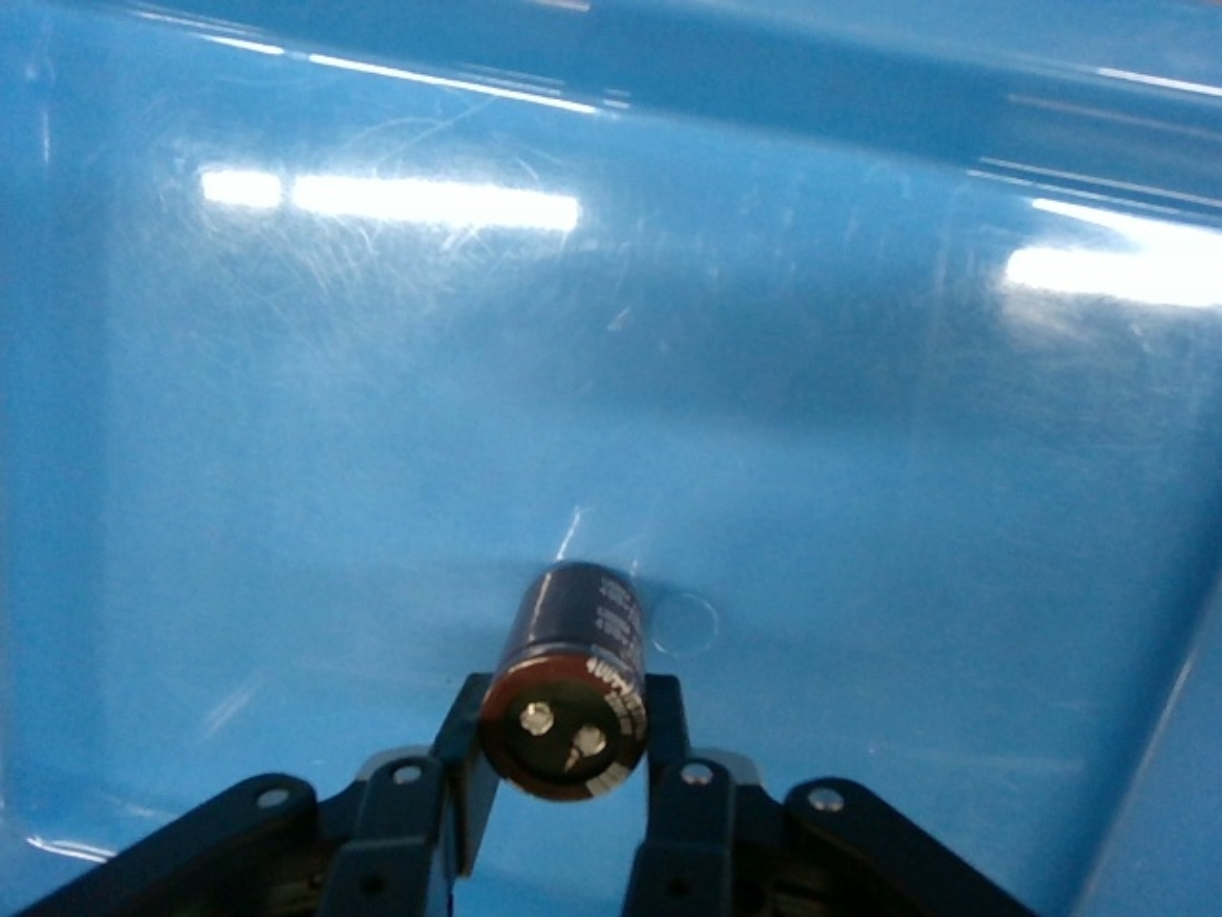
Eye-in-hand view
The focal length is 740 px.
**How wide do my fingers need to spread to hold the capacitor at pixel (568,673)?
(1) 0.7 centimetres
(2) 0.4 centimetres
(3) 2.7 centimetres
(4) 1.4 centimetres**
(3)

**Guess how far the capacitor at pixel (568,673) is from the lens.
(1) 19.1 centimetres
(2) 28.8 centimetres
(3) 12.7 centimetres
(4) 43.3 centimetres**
(3)

